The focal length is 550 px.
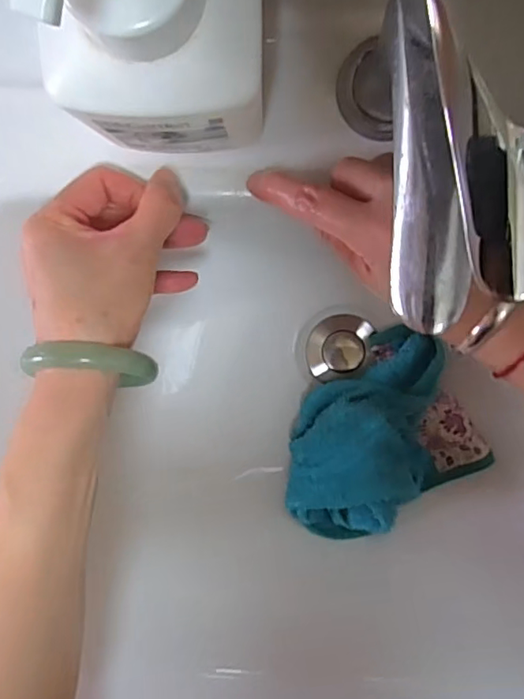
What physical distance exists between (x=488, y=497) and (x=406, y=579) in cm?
8.6

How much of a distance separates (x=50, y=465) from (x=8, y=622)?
0.067 metres

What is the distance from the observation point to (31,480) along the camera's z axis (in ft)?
0.814

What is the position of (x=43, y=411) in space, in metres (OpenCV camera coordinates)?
(-0.101, 0.029, 0.255)

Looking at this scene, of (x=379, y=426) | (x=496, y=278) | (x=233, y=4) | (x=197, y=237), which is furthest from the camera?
(x=379, y=426)

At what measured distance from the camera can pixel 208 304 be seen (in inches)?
16.69

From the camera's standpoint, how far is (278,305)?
43.3cm

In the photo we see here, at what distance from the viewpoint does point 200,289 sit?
421 millimetres

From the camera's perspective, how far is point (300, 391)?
0.441 metres

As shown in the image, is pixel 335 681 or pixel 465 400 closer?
pixel 335 681

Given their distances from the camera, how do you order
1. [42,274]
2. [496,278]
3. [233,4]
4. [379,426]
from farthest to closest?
[379,426] > [42,274] > [233,4] > [496,278]

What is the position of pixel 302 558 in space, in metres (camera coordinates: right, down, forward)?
(0.030, 0.154, 0.405)

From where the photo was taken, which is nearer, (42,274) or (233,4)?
(233,4)

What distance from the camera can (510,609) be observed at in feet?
1.255

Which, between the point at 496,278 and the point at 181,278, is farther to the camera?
the point at 181,278

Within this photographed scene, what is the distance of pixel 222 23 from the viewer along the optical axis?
0.195m

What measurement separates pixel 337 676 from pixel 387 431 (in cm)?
16.7

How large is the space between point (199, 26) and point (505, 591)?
0.394 metres

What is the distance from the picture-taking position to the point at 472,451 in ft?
1.344

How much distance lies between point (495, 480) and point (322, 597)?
0.507 ft

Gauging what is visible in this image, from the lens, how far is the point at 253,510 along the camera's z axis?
416 millimetres

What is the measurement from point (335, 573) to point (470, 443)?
5.44 inches

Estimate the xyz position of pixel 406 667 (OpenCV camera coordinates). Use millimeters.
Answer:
(97, 215, 371)
